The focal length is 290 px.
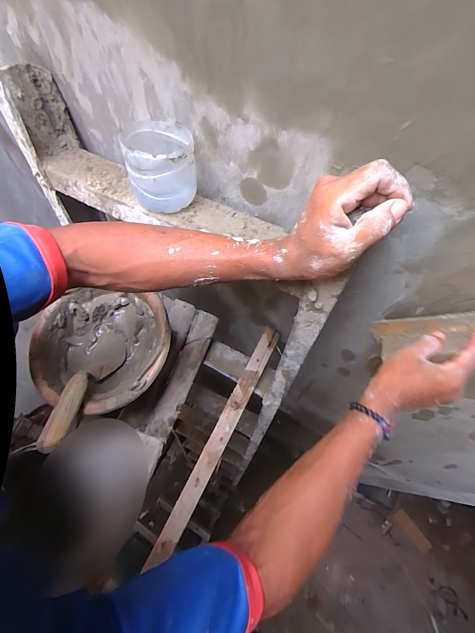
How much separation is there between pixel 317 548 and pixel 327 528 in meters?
0.020

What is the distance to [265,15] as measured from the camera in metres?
0.231

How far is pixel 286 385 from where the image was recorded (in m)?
0.575

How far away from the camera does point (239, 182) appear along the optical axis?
15.38 inches

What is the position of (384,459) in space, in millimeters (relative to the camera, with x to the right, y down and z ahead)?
(610, 595, 1190)

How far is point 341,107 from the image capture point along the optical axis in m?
0.257

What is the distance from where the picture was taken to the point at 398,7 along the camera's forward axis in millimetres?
196

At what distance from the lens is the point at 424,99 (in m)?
0.224

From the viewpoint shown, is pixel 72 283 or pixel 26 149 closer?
pixel 72 283

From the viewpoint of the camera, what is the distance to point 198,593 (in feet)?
0.751

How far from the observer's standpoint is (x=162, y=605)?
210mm

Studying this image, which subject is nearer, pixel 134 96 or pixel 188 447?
pixel 134 96

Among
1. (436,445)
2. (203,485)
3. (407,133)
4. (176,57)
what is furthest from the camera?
(436,445)

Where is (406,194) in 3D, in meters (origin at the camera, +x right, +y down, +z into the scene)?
(0.130, -0.093, 0.220)

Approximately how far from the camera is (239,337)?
2.971 feet

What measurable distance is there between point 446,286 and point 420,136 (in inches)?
7.47

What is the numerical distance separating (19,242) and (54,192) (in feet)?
0.894

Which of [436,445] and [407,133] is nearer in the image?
[407,133]

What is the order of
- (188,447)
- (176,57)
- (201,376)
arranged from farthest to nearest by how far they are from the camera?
(188,447), (201,376), (176,57)

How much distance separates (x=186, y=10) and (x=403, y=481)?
169.0 cm

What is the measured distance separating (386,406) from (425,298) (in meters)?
0.162

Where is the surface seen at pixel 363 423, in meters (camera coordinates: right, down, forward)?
(0.146, 0.125, 0.332)

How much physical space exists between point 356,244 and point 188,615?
310 millimetres
